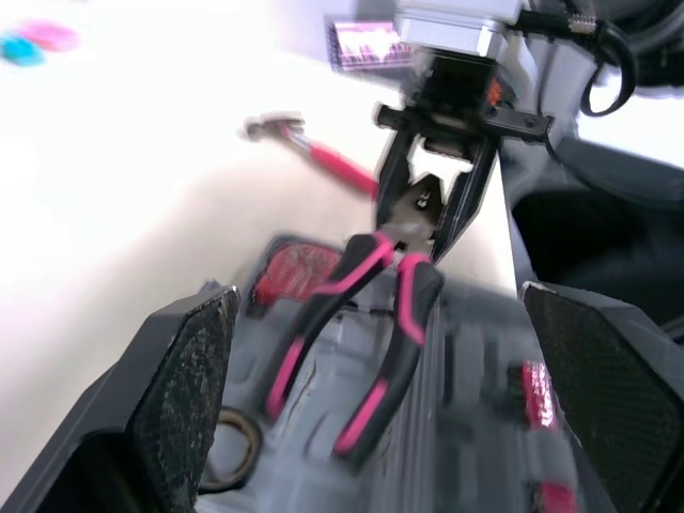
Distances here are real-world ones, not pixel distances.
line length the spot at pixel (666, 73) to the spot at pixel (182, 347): 15 inches.
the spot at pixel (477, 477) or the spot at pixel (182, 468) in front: The spot at pixel (182, 468).
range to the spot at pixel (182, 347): 3 inches.
